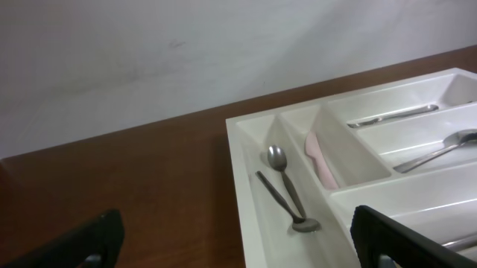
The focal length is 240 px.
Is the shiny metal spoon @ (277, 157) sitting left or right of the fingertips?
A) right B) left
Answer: A) right
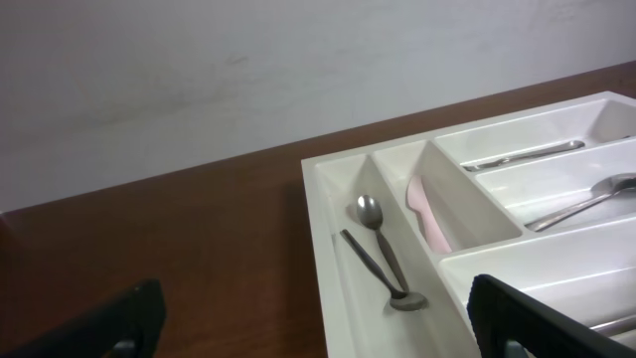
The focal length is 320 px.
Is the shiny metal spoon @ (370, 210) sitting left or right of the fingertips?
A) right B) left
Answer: A) right
